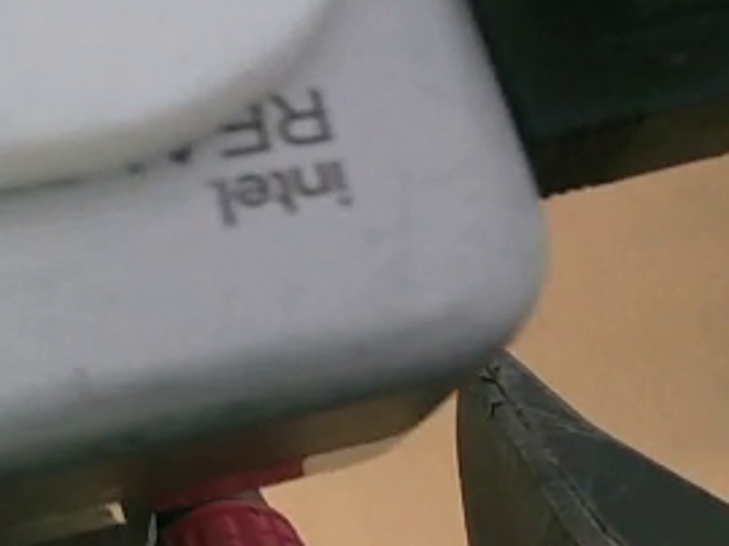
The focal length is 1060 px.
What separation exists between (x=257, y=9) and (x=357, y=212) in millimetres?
10

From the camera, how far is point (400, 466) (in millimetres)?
365

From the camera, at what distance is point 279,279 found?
49mm

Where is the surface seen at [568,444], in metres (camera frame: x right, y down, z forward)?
(0.020, 0.017, 0.105)

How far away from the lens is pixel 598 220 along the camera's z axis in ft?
1.078

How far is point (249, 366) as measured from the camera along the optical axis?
0.048 m

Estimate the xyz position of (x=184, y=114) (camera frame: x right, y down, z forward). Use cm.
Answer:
(-0.8, -0.7, 4.7)

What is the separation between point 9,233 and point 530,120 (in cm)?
2.7

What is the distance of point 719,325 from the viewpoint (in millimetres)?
294

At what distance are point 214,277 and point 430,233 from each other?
0.034ft

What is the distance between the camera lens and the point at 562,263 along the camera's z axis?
0.335 m

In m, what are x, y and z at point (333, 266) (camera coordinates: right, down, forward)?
(-0.001, 0.000, 0.049)

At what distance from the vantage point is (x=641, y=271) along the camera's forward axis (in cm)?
31.4

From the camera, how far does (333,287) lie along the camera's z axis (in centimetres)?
4.9

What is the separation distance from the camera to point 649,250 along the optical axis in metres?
0.314
